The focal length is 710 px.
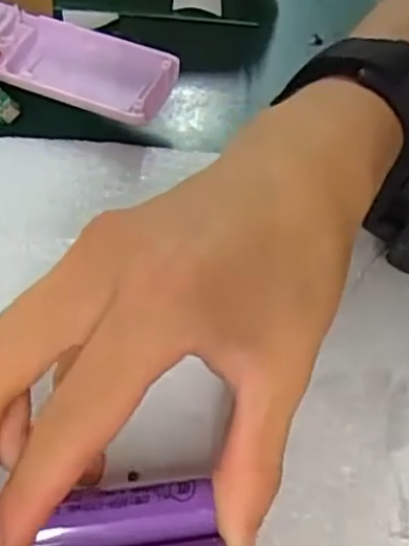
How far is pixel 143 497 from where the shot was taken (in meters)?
0.201

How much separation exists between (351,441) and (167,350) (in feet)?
0.317

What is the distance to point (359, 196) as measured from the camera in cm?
22.3

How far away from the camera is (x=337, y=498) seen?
0.233 meters

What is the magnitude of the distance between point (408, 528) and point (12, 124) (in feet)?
0.767

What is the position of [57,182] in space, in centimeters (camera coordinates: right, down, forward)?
(-6.2, -3.9, 29.6)

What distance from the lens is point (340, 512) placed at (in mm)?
230

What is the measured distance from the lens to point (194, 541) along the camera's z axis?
7.87 inches

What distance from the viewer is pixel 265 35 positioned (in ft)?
1.272

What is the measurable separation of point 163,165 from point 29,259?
0.071 meters

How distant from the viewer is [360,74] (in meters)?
0.247

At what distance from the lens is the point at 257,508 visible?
0.649 ft

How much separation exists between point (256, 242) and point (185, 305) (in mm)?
29

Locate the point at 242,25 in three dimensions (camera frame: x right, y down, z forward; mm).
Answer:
(21, -139, 385)

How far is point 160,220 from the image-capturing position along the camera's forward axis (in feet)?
0.619

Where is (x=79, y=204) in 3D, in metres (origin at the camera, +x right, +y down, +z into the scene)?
(-0.051, -0.029, 0.291)

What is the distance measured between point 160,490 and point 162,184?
0.458 feet
